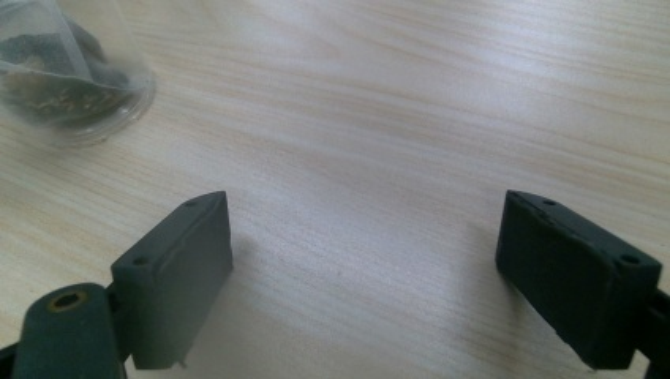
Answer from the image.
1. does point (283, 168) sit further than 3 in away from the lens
Yes.
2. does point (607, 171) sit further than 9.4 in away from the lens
No.
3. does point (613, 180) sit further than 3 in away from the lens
Yes.
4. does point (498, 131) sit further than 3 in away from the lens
Yes.
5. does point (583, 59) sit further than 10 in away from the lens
No.
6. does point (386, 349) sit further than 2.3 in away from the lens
Yes.
